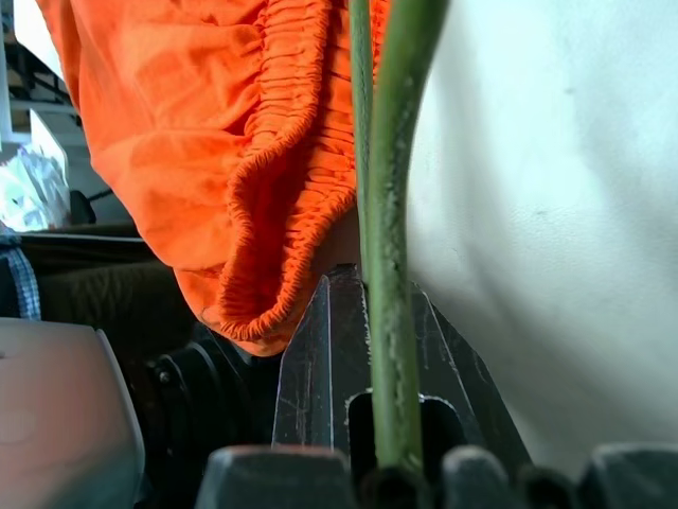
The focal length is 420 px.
Depth-wise, of pixel (499, 104) and pixel (438, 399), the nearer is pixel (438, 399).
Pixel (537, 178) lies at roughly 0.084 m from the camera.
Relative to the camera, pixel (537, 231) sits at a depth of 0.084 m.
From where the picture was taken, pixel (596, 21) is about 0.075 m away.
Pixel (548, 124) sits 0.082 m from the camera.
Pixel (320, 311) is at a depth of 0.074 m.
The vector from pixel (596, 21) to pixel (537, 178) has a length of 0.029 m.
